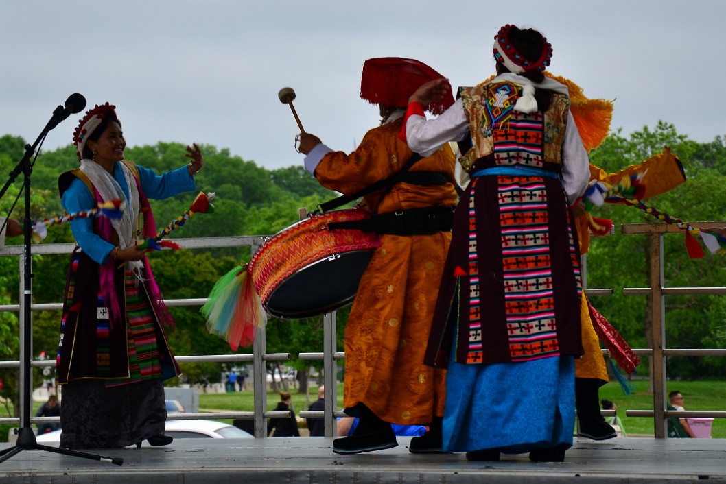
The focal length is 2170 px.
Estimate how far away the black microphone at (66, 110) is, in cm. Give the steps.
Opposite edges: (50, 127), (84, 96)
Real span across the view ≈ 20.2 cm
Span in the image = √((84 − 50)² + (127 − 96)²) = 46 px
Distance from the camera = focal length × real span / span in the image = 2170 × 20.2 / 46 = 952.9 cm
